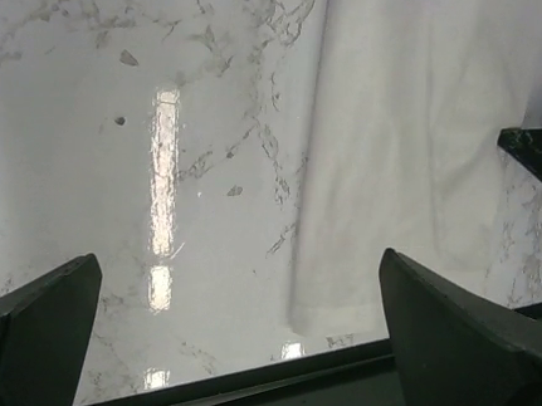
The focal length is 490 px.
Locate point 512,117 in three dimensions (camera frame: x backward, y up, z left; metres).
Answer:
(-0.425, 0.072, -0.203)

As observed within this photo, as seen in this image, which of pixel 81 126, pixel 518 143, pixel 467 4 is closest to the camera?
pixel 81 126

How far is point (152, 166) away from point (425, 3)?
0.221m

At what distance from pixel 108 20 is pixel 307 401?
32.0 centimetres

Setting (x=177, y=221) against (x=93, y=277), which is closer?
(x=93, y=277)

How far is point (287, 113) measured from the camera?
0.319 metres

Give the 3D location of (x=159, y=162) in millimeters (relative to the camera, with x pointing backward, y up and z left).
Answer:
(-286, 24, 66)

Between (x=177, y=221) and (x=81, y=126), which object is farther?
(x=177, y=221)

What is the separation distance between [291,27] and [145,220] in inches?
5.83

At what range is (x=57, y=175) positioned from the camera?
26.0 cm

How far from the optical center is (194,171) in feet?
0.981

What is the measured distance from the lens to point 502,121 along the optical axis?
0.420 metres

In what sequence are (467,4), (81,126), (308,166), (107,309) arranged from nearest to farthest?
(81,126) < (107,309) < (308,166) < (467,4)

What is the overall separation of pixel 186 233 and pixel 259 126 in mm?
82

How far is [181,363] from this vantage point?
13.22 inches

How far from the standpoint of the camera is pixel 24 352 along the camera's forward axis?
0.311 ft

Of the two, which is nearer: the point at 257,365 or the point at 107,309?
the point at 107,309

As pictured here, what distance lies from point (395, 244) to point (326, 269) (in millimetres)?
66

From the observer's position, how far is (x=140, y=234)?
29.4cm

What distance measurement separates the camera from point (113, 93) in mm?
262

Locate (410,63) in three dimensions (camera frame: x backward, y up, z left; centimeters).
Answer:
(-35.5, 9.9, -9.9)

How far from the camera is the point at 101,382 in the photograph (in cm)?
31.0

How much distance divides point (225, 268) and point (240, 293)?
25 millimetres
